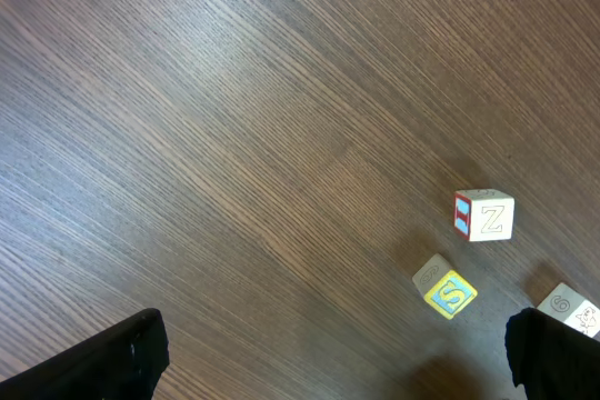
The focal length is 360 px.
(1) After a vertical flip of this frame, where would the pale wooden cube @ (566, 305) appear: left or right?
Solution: right
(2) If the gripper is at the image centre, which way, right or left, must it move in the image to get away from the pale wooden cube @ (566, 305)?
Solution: left
